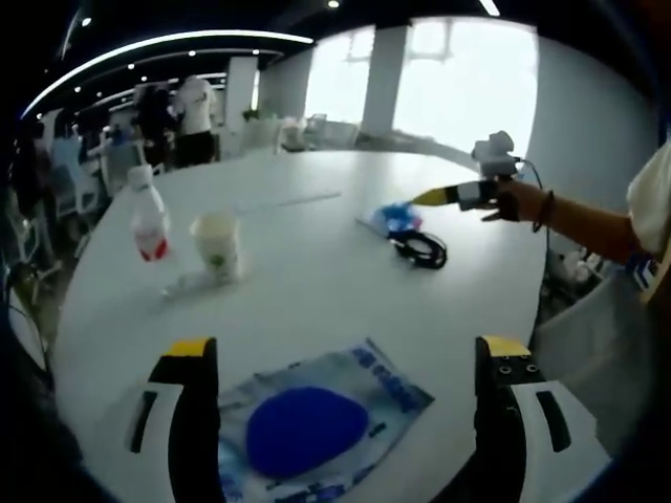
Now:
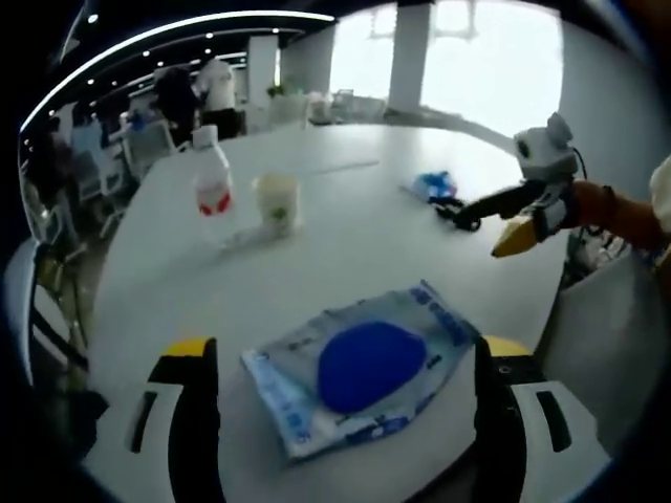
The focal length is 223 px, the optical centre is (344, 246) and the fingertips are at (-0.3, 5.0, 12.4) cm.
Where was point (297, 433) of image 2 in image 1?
[230, 492]
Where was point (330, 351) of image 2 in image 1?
[259, 417]
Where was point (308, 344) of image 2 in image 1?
[238, 408]
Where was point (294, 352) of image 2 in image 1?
[223, 415]
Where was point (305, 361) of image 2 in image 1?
[234, 424]
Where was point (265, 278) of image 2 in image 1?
[203, 330]
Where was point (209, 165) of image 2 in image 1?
[146, 207]
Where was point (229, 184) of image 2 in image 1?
[165, 230]
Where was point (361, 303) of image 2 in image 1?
[293, 367]
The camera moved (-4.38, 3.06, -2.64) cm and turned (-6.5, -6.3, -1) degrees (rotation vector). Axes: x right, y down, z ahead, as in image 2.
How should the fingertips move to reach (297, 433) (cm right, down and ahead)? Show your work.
In image 1: (230, 492)
Lens distortion: too large to triangulate
Estimated depth ≈ 11.9 cm
Right of the camera ≈ -3.5 cm
Down from the camera ≈ 13.9 cm
From the fingertips = (right, down, depth) − fingertips = (-3.5, 13.9, 11.9) − (-0.3, 5.0, 12.4) = (-3.2, 8.9, -0.5) cm
Would closing now pinch that exact spot? no
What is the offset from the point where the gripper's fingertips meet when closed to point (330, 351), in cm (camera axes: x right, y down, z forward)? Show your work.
In image 1: (259, 417)
Lens distortion: too large to triangulate
Estimated depth ≈ 18.2 cm
Right of the camera ≈ -1.2 cm
Down from the camera ≈ 9.3 cm
From the fingertips = (right, down, depth) − fingertips = (-1.2, 9.3, 18.2) − (-0.3, 5.0, 12.4) = (-0.9, 4.3, 5.8) cm
Would closing now pinch that exact spot? no
